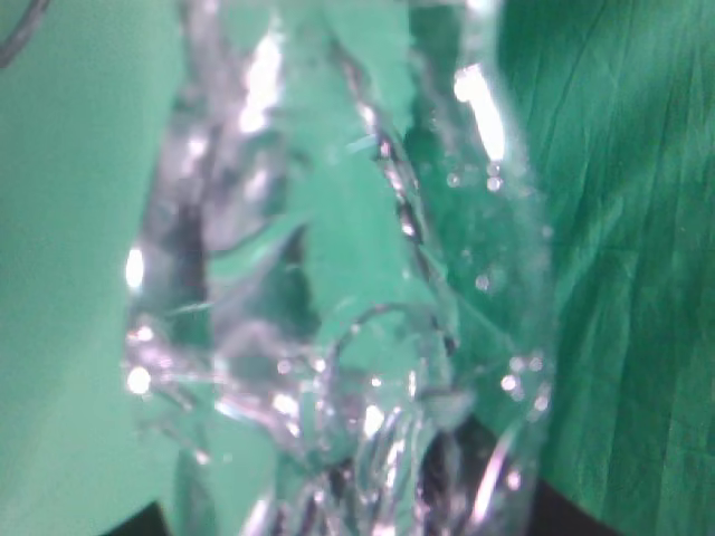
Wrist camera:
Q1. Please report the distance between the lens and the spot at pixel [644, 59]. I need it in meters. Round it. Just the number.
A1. 0.38

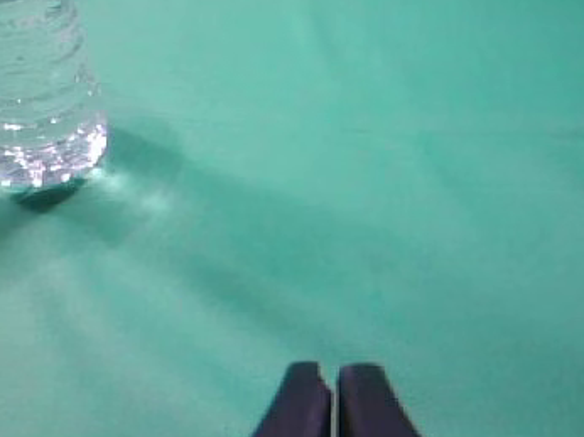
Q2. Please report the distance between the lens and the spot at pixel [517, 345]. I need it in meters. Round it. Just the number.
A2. 0.28

